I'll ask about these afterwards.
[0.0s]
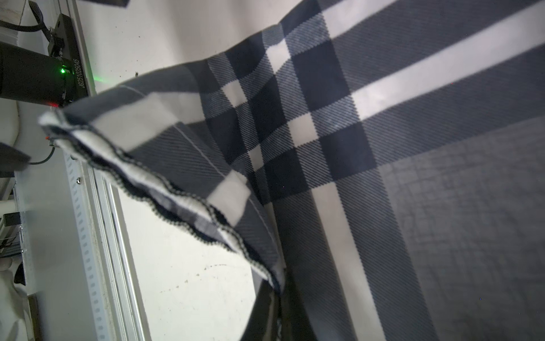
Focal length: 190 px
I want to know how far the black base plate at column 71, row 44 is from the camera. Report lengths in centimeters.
The distance between the lens and the black base plate at column 71, row 44 is 27.6 cm.
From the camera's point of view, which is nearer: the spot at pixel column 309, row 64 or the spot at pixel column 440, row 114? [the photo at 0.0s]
Measured from the camera, the closer of the spot at pixel column 309, row 64 and the spot at pixel column 440, row 114 is the spot at pixel column 440, row 114.
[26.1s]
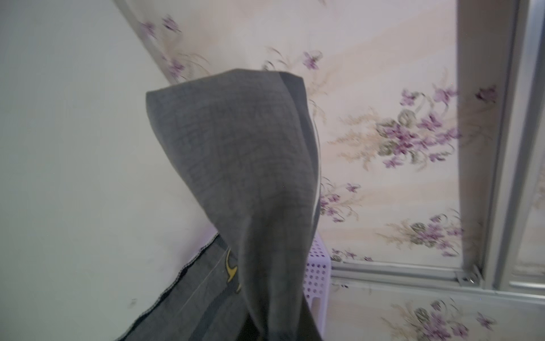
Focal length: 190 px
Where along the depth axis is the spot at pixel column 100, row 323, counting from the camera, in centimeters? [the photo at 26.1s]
The range from the camera to the spot at pixel column 100, row 323 is 18.7 cm.
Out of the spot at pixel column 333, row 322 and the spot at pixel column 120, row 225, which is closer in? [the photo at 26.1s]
Of the spot at pixel column 333, row 322 and the spot at pixel column 120, row 225, the one in front from the camera's view is the spot at pixel column 120, row 225.
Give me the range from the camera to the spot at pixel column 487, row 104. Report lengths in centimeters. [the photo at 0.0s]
The spot at pixel column 487, row 104 sits 7.6 cm from the camera.
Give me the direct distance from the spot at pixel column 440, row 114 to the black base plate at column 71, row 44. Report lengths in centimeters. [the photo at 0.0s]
A straight line from the spot at pixel column 440, row 114 to the black base plate at column 71, row 44 would be 43.7 cm long.
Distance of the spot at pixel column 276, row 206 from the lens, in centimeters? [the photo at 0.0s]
The depth at the spot at pixel column 276, row 206 is 12.2 cm.
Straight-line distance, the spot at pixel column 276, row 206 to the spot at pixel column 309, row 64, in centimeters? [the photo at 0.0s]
The spot at pixel column 276, row 206 and the spot at pixel column 309, row 64 are 8.0 cm apart.
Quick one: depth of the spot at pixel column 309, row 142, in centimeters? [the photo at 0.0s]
The z-distance from the camera to the spot at pixel column 309, row 142 is 11.0 cm.
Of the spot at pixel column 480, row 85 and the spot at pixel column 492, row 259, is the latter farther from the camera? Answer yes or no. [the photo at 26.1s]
Yes.
